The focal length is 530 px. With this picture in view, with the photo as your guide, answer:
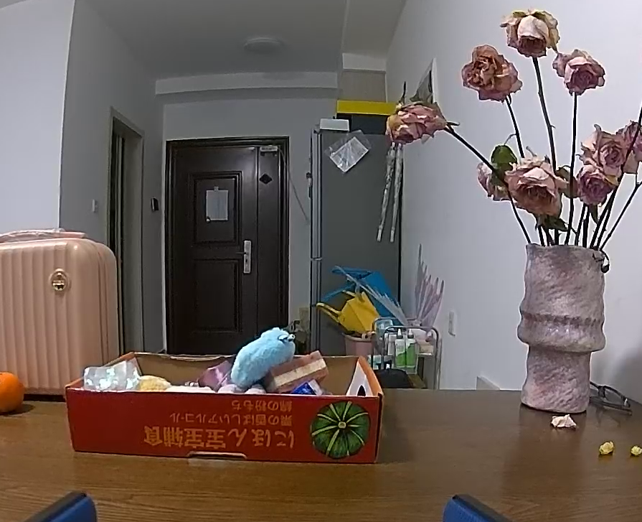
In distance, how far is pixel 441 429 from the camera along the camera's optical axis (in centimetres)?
61.8

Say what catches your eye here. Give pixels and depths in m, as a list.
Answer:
- light-blue plush toy (264, 355): 0.585 m

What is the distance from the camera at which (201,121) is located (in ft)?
16.264

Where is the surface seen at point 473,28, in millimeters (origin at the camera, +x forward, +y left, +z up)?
(1746, -552, 856)

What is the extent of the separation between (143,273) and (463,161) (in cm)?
307.0

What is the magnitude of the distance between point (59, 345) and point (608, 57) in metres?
1.100

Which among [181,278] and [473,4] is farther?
[181,278]

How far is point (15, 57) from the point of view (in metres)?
2.761

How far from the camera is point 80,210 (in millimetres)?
3098

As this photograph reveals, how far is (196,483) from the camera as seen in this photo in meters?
0.439

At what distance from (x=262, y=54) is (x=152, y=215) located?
67.53 inches

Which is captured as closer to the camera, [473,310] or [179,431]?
[179,431]

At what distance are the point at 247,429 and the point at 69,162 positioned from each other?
9.533 feet

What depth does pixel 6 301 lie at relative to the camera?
684mm

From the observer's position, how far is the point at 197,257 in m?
5.014

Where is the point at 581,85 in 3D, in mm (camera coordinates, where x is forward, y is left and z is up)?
(575, -316, 228)

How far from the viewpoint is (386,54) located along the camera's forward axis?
3840mm

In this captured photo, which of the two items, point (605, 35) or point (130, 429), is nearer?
point (130, 429)
